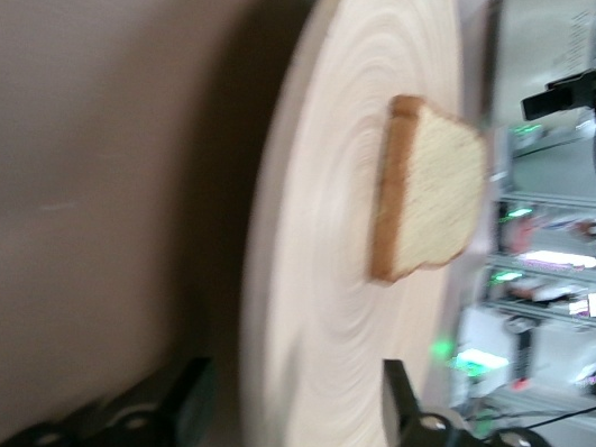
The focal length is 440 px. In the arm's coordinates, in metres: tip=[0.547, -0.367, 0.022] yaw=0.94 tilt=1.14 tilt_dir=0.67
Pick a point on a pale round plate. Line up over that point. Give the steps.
Pale round plate: pixel (381, 35)
Spot straight below the gripper: (230, 357)
Gap right in the image ≈ 0.105 m
Gap up in the image ≈ 0.125 m
Image right, in the arm's axes = (cos(yaw), sin(yaw)) = (cos(0.94), sin(0.94)) = (0.590, 0.808)
Image up, in the arm's axes = (-sin(yaw), cos(yaw)) = (-0.808, 0.590)
Move = gap right × image right + gap up × image up = 0.105 × (0.590, 0.808) + 0.125 × (-0.808, 0.590) = (-0.039, 0.159) m
Goal = tip + move = (0.547, -0.367) + (-0.039, 0.159) = (0.508, -0.208) m
Distance to move = √((-0.039)² + 0.159²) = 0.164 m
Lined up before the move (within 0.02 m)? 0.164 ≥ 0.02, so no
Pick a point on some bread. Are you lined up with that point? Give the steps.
Bread: pixel (436, 153)
Spot straight below the gripper: (230, 357)
Gap right in the image ≈ 0.170 m
Gap up in the image ≈ 0.056 m
Image right, in the arm's axes = (cos(yaw), sin(yaw)) = (cos(0.94), sin(0.94)) = (0.590, 0.808)
Image up, in the arm's axes = (-sin(yaw), cos(yaw)) = (-0.808, 0.590)
Move = gap right × image right + gap up × image up = 0.170 × (0.590, 0.808) + 0.056 × (-0.808, 0.590) = (0.055, 0.170) m
Goal = tip + move = (0.547, -0.367) + (0.055, 0.170) = (0.602, -0.197) m
Distance to move = √(0.055² + 0.170²) = 0.179 m
Lined up (within 0.02 m)? 0.179 ≥ 0.02, so no
